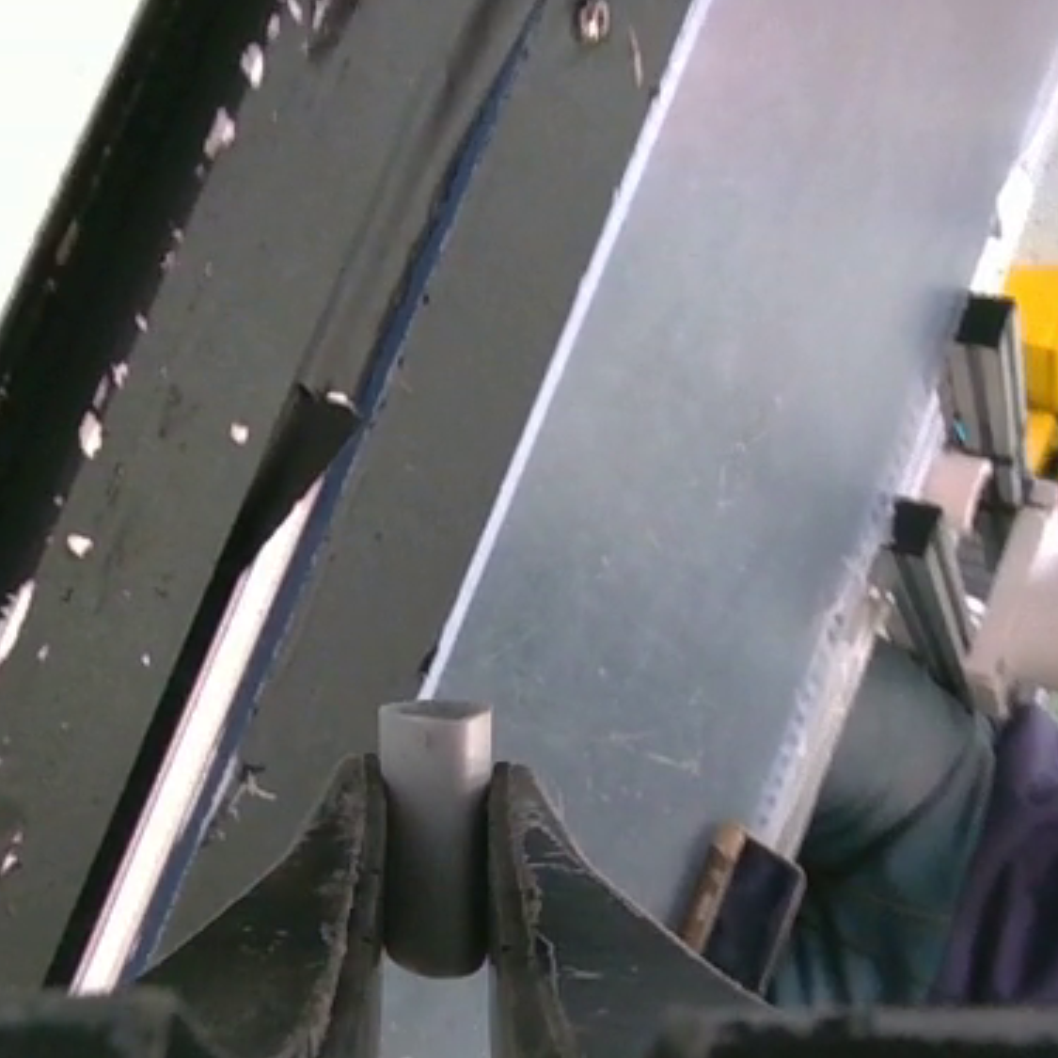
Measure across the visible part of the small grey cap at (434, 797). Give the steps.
True size: about 3.0 cm
Edges: (434, 701), (434, 977)
Apparent size = 977 - 701 = 276 px
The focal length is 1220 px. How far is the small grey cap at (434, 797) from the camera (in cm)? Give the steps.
Depth = focal length * true size / apparent size = 1220 * 3.0 / 276 = 13.3 cm
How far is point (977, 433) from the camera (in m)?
0.747
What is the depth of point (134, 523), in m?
0.206
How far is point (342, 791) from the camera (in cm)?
12.8
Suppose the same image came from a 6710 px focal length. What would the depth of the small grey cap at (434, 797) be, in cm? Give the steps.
Depth = focal length * true size / apparent size = 6710 * 3.0 / 276 = 72.9 cm
